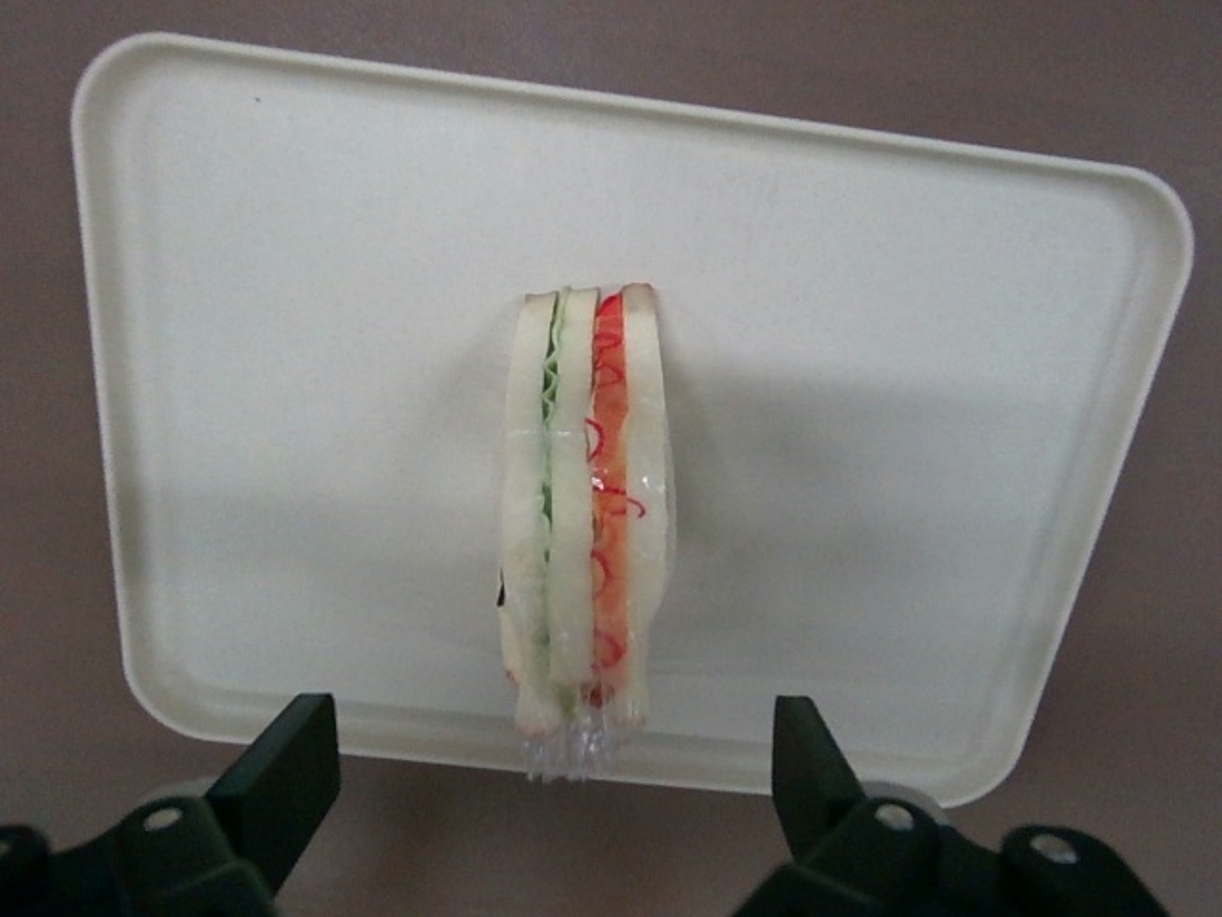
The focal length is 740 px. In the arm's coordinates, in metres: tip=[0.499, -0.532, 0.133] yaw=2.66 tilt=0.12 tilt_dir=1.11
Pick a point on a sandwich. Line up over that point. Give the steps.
Sandwich: pixel (583, 516)
Spot straight below the gripper: (570, 617)
Error right in the picture ≈ 0.004 m
Error up in the picture ≈ 0.026 m
Picture right, in the arm's axes = (cos(yaw), sin(yaw)) = (cos(2.66), sin(2.66)) = (-0.886, 0.463)
Picture up, in the arm's axes = (-sin(yaw), cos(yaw)) = (-0.463, -0.886)
Move = error right * picture right + error up * picture up = 0.004 * (-0.886, 0.463) + 0.026 * (-0.463, -0.886) = (-0.016, -0.021) m
Goal = tip + move = (0.499, -0.532) + (-0.016, -0.021) = (0.483, -0.553) m
Length of the move = sqrt((-0.016)^2 + (-0.021)^2) = 0.026 m
Lined up before moving (within 0.02 m)? 0.026 >= 0.02, so no
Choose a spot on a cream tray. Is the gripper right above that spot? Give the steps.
Cream tray: pixel (287, 287)
Spot straight below the gripper: (570, 617)
Error right in the picture ≈ -0.103 m
Error up in the picture ≈ 0.085 m
Picture right, in the arm's axes = (cos(yaw), sin(yaw)) = (cos(2.66), sin(2.66)) = (-0.886, 0.463)
Picture up, in the arm's axes = (-sin(yaw), cos(yaw)) = (-0.463, -0.886)
Move = error right * picture right + error up * picture up = -0.103 * (-0.886, 0.463) + 0.085 * (-0.463, -0.886) = (0.052, -0.123) m
Goal = tip + move = (0.499, -0.532) + (0.052, -0.123) = (0.551, -0.655) m
Length of the move = sqrt(0.052^2 + (-0.123)^2) = 0.134 m
Lined up (within 0.02 m)? 0.134 >= 0.02, so no
